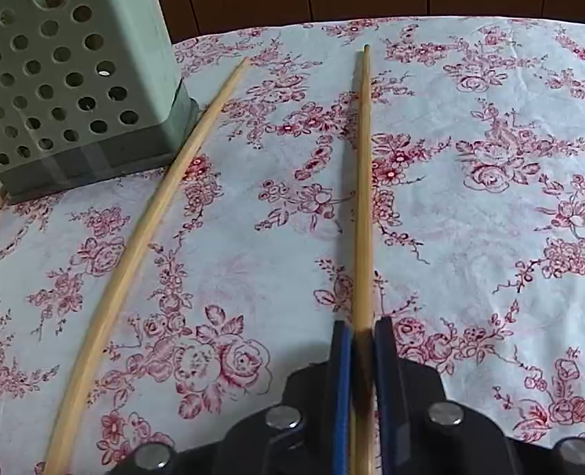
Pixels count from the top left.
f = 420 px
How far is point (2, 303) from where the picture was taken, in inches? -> About 6.7 inches
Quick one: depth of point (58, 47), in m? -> About 0.151 metres
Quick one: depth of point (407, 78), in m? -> About 0.220 metres
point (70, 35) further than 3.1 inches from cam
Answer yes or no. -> Yes
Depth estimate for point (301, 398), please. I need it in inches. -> About 3.6 inches
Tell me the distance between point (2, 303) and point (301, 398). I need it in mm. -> About 164 millimetres
